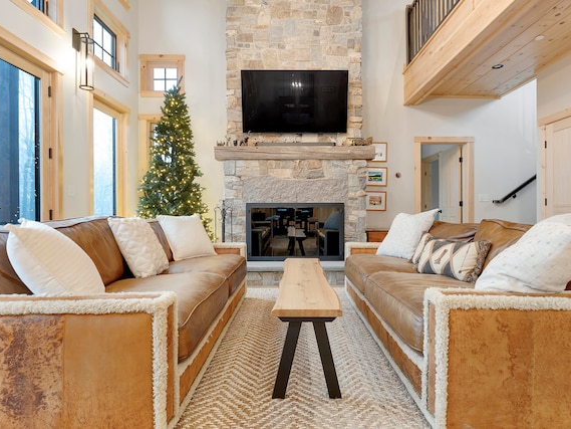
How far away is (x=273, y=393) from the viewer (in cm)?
170

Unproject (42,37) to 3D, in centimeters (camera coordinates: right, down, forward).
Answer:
(-233, -170, 363)

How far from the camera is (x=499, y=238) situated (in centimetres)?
215

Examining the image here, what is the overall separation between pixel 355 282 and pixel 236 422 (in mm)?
1616

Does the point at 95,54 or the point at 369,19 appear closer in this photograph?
the point at 95,54

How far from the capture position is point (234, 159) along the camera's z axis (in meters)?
4.80

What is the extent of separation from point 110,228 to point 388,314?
1760 mm

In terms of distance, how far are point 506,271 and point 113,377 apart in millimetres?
1502

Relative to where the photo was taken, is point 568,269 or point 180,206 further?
point 180,206

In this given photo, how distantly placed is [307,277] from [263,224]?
2.64m

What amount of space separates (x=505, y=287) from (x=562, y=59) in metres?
3.98

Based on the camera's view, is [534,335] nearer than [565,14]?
Yes

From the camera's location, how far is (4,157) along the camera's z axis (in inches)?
130

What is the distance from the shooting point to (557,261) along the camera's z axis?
131cm

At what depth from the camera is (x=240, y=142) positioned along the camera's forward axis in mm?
4989

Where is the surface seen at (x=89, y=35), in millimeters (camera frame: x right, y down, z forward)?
(-2318, -2120, 4462)

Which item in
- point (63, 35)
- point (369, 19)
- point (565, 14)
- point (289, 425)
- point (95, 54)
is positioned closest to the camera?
point (289, 425)

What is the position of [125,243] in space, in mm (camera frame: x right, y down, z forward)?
(-1000, 183, 2352)

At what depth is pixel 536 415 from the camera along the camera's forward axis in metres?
1.26

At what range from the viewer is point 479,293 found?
1322mm

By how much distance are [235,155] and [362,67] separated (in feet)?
8.38

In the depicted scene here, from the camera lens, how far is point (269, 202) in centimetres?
481

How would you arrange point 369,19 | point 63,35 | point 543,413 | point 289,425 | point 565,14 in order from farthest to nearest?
point 369,19 > point 63,35 > point 565,14 > point 289,425 > point 543,413
